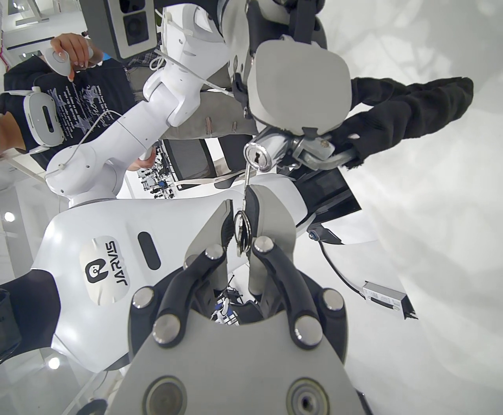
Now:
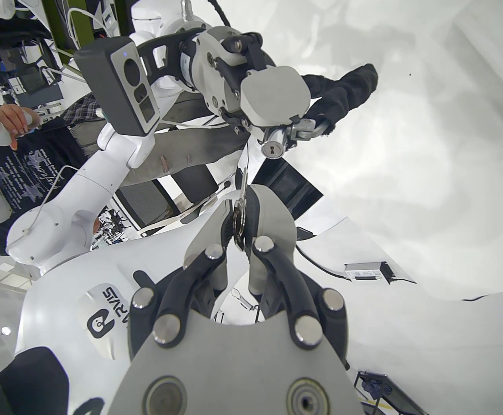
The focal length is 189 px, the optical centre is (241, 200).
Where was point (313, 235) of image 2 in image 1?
[341, 243]
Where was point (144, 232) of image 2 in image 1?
[180, 185]
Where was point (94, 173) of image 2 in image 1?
[131, 124]
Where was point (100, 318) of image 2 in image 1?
[97, 266]
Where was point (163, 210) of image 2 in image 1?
[202, 169]
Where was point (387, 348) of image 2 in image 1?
[376, 373]
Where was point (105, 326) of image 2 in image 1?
[99, 274]
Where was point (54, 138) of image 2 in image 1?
[109, 77]
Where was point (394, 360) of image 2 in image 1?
[378, 386]
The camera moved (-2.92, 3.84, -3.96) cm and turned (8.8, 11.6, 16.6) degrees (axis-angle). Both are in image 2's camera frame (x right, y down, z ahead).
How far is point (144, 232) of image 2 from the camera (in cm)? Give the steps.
In image 1: (180, 185)
Lens distortion: small
With the camera's turn undone = (180, 185) rotated by (-8.8, -11.6, -16.6) degrees = (136, 240)
Disparity in x = 136 - 144 = -8 px, too small to triangulate
Estimated depth ≈ 136.5 cm
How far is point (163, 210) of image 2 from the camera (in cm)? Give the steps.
In image 1: (202, 169)
Lens distortion: small
With the camera's turn undone = (202, 169) rotated by (-8.8, -11.6, -16.6) degrees = (157, 216)
Disparity in x = 157 - 163 = -6 px, too small to triangulate
Estimated depth ≈ 144.5 cm
